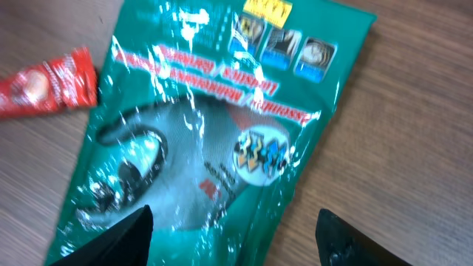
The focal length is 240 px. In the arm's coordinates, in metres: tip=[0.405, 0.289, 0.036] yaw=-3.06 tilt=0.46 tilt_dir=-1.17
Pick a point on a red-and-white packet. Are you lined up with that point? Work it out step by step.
Red-and-white packet: at (53, 86)
Where the gripper would land: (243, 199)
Gap right in the image ≈ -0.119 m
Gap up in the image ≈ 0.064 m
Image right, in the arm's axes = (cos(yaw), sin(yaw)) = (cos(-3.06), sin(-3.06)) = (-0.997, -0.082)
Image up, in the arm's axes = (-sin(yaw), cos(yaw)) = (0.082, -0.997)
Move = gap right * image right + gap up * image up = -0.119 * (-0.997, -0.082) + 0.064 * (0.082, -0.997) = (0.124, -0.054) m
Target = tip + move = (0.405, 0.289) + (0.124, -0.054) = (0.529, 0.235) m
Distance to move = sqrt(0.124^2 + (-0.054)^2) = 0.135 m
Lined up (within 0.02 m)? 0.135 >= 0.02, so no
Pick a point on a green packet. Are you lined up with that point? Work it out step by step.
Green packet: at (222, 83)
Where the gripper would land: (243, 199)
Gap right in the image ≈ -0.011 m
Gap up in the image ≈ 0.060 m
Image right, in the arm's axes = (cos(yaw), sin(yaw)) = (cos(-3.06), sin(-3.06)) = (-0.997, -0.082)
Image up, in the arm's axes = (-sin(yaw), cos(yaw)) = (0.082, -0.997)
Move = gap right * image right + gap up * image up = -0.011 * (-0.997, -0.082) + 0.060 * (0.082, -0.997) = (0.016, -0.059) m
Target = tip + move = (0.405, 0.289) + (0.016, -0.059) = (0.421, 0.230) m
Distance to move = sqrt(0.016^2 + (-0.059)^2) = 0.061 m
Lined up (within 0.02 m)? 0.061 >= 0.02, so no
